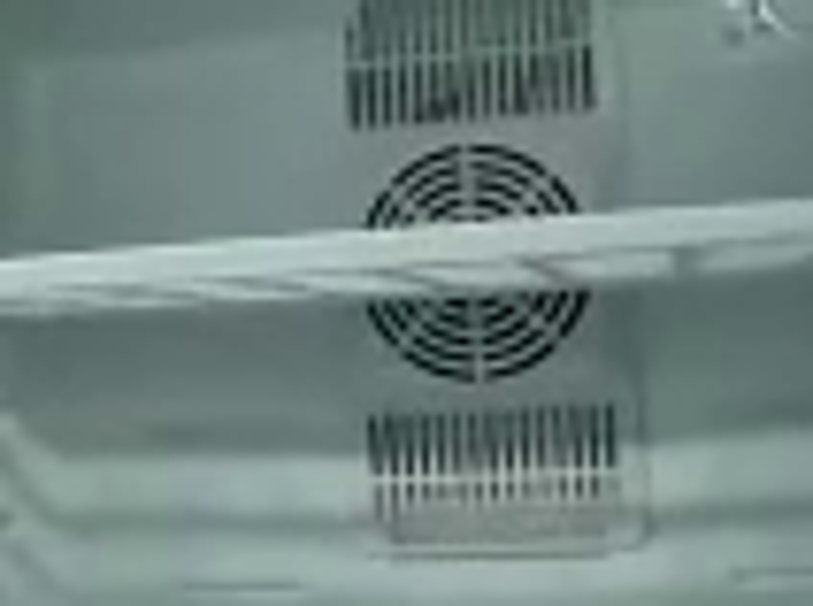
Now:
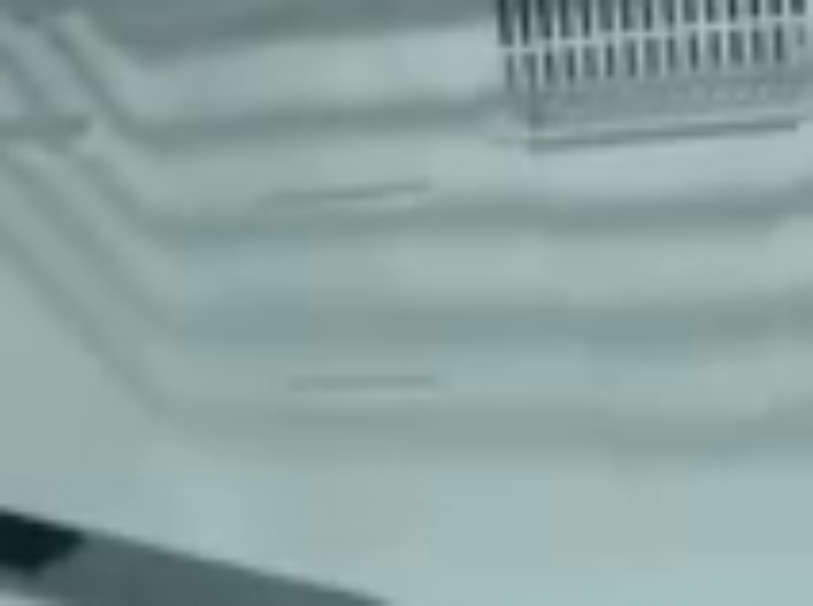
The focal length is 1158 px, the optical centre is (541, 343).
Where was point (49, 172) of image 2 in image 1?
out of view
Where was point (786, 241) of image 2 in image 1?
out of view
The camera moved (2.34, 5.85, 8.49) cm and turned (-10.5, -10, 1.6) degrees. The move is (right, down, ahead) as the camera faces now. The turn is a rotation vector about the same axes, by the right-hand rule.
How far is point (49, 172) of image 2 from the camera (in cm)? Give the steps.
Match in image 1: out of view, so can't triangulate
Depth ≈ 33.2 cm
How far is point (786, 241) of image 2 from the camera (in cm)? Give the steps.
Match in image 1: out of view, so can't triangulate
Depth ≈ 31.9 cm
